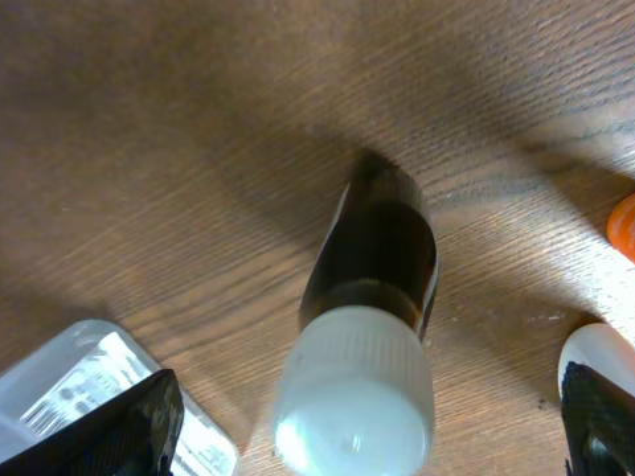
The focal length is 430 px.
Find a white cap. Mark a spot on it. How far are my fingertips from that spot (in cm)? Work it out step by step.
Where the fingertips would meet: at (353, 394), depth ≈ 9.5 cm
White cap: at (353, 429), depth ≈ 7.2 cm
Ahead = object depth - fingertip depth = 7.2 - 9.5 = -2.3 cm
Right of the fingertips ≈ 0.0 cm
Down from the fingertips ≈ -0.2 cm
Straight-line distance = √(ahead² + right² + down²) = √((-2.3)² + 0.0² + (-0.2)²) = 2.3 cm
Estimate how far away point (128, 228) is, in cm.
18.8
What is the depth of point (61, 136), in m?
0.17
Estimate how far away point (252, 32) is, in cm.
15.5
